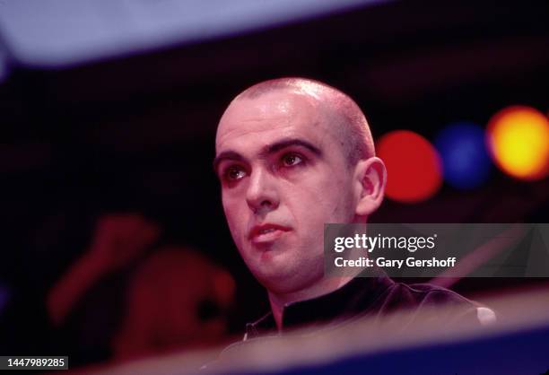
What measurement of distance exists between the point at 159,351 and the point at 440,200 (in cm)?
147

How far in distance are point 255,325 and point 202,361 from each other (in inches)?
10.0

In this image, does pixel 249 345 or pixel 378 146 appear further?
pixel 378 146

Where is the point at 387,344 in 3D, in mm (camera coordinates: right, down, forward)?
(123, 171, 1402)

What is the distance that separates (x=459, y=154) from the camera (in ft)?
17.9

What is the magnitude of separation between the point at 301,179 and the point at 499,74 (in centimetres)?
261

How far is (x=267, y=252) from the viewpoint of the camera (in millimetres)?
3170

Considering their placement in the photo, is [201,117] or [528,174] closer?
[528,174]

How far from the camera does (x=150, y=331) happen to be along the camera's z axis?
20.1ft

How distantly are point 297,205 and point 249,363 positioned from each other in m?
1.52

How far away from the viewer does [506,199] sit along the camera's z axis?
5398 millimetres

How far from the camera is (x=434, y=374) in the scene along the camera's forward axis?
1567 mm

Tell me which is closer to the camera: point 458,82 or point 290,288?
point 290,288

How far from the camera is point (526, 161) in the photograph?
17.5 feet

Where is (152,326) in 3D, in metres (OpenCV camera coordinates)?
(-0.59, 0.67, 6.20)

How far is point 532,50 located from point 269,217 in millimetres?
2853

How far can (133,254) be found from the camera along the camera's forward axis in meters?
6.61

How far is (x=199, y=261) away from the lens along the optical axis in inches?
257

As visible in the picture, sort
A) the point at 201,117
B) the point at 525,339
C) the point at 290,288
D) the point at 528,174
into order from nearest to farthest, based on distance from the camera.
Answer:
the point at 525,339, the point at 290,288, the point at 528,174, the point at 201,117

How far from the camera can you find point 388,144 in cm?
547

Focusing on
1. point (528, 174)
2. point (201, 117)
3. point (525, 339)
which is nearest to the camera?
point (525, 339)

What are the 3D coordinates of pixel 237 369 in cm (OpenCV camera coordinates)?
(-5, 24, 174)

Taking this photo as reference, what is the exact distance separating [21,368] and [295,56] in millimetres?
2659
